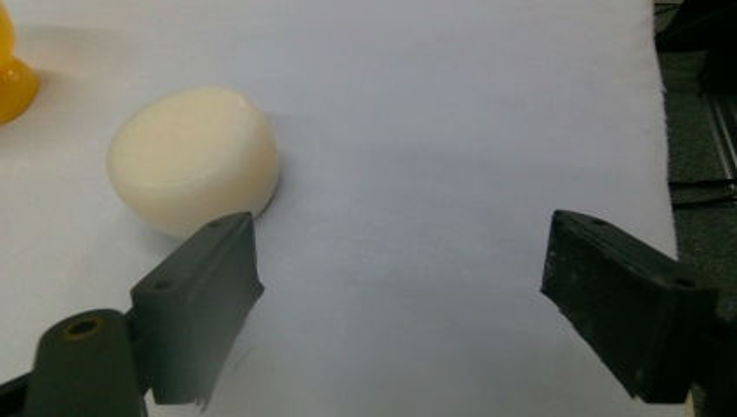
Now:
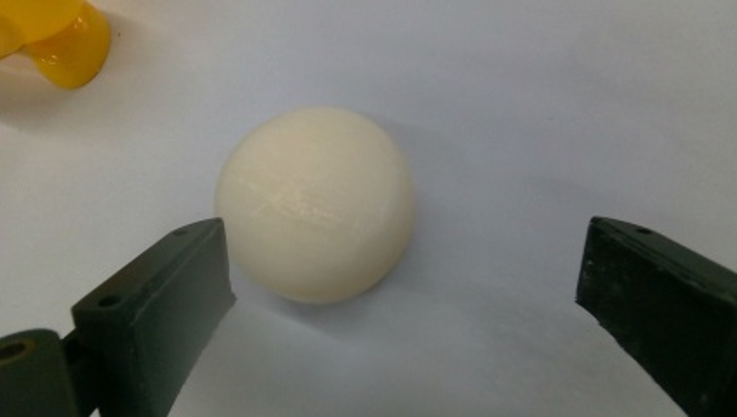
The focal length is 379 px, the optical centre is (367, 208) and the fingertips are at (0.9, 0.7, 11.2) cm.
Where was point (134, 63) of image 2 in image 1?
[58, 100]
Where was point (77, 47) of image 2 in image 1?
[6, 91]
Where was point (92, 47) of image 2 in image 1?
[21, 93]
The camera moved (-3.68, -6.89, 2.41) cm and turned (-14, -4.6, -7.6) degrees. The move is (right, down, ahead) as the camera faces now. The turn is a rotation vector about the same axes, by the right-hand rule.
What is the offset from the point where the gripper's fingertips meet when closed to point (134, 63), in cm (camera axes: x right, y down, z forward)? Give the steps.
In image 1: (58, 100)
Lens distortion: small
Corrected for the turn = (58, 100) rotated by (14, 4.6, 7.6) degrees = (97, -41)
Shift in y = -41 - 63 = -104 px
Pixels from centre = -41 - 208 = -249 px
Depth = (focal length * move down - pixels from centre * move ahead) / shift = (379 * (-6.89) - (-249) * 2.41) / (-104) = (-2611.31 - (-600.09)) / (-104) = -2011.22 / (-104) = 19.3 cm
Right of the camera ≈ -12.0 cm
Down from the camera ≈ -7.5 cm
Offset = (right, down, depth) - fingertips = (-12.0, -7.5, 19.3) - (0.9, 0.7, 11.2) = (-12.9, -8.2, 8.1) cm
Between the fingers? no
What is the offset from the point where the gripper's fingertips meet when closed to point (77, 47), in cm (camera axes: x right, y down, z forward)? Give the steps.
In image 1: (6, 91)
Lens distortion: small
Corrected for the turn = (6, 91) rotated by (14, 4.6, 7.6) degrees = (45, -58)
Shift in y = -58 - 47 = -105 px
Pixels from centre = -58 - 208 = -266 px
Depth = (focal length * move down - pixels from centre * move ahead) / shift = (379 * (-6.89) - (-266) * 2.41) / (-105) = (-2611.31 - (-641.06)) / (-105) = -1970.25 / (-105) = 18.8 cm
Right of the camera ≈ -14.6 cm
Down from the camera ≈ -8.0 cm
Offset = (right, down, depth) - fingertips = (-14.6, -8.0, 18.8) - (0.9, 0.7, 11.2) = (-15.5, -8.7, 7.6) cm
Between the fingers? no
